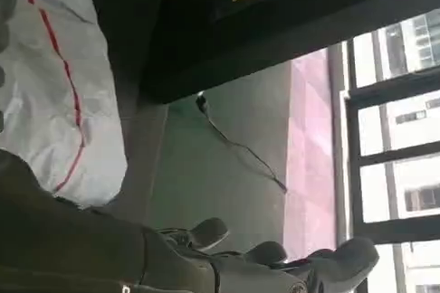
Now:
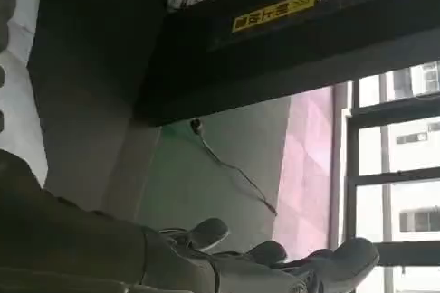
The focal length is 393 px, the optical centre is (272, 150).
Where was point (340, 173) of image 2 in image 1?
[343, 155]
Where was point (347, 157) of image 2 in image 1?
[348, 139]
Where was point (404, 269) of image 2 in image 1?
[412, 247]
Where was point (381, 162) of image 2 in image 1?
[382, 141]
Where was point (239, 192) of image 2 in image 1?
[247, 170]
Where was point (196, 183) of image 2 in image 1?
[205, 161]
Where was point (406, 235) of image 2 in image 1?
[411, 213]
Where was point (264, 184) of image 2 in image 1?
[273, 162]
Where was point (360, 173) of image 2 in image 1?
[362, 153]
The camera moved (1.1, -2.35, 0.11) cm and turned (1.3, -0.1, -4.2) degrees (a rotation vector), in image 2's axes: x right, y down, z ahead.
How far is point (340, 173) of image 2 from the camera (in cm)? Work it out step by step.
Match in image 1: (343, 155)
Lens distortion: small
Corrected for the turn = (343, 155) rotated by (-1.3, 0.1, 4.2) degrees = (343, 169)
Shift in y = 169 − 173 = -4 px, too small to triangulate
Depth ≈ 263.9 cm
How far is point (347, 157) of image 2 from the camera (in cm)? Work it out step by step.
Match in image 1: (348, 139)
Lens distortion: small
Corrected for the turn = (348, 139) rotated by (-1.3, 0.1, 4.2) degrees = (349, 154)
Shift in y = 154 − 157 = -3 px, too small to triangulate
Depth ≈ 278.2 cm
